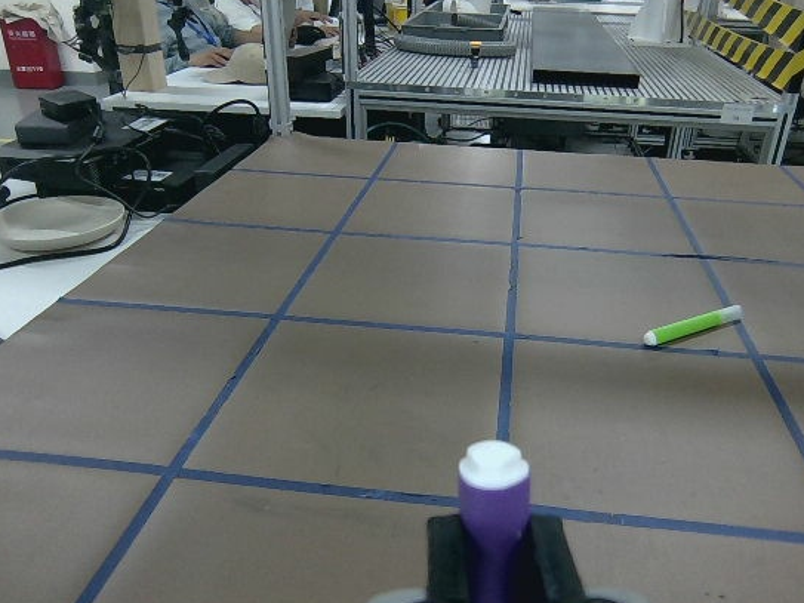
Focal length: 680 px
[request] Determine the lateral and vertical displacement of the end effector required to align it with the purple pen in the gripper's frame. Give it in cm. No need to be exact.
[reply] Left: 0 cm / up: 3 cm
